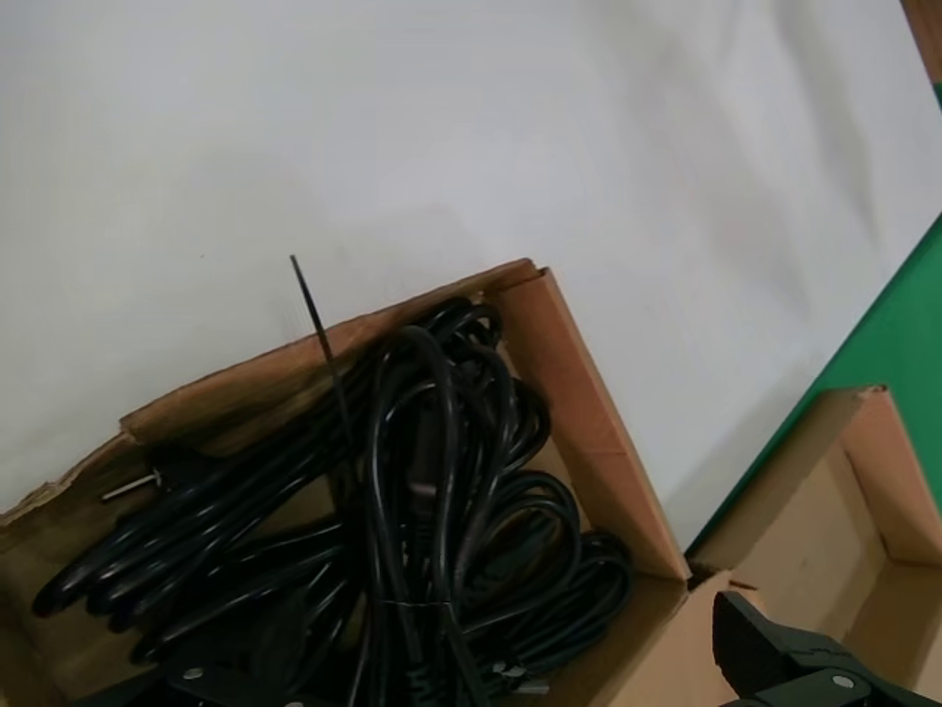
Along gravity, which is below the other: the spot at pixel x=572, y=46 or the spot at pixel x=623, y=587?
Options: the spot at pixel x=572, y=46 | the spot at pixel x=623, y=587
the spot at pixel x=572, y=46
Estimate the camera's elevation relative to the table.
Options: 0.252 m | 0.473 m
0.252 m
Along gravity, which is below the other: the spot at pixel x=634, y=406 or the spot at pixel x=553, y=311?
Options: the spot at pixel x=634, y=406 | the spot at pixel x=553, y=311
the spot at pixel x=634, y=406
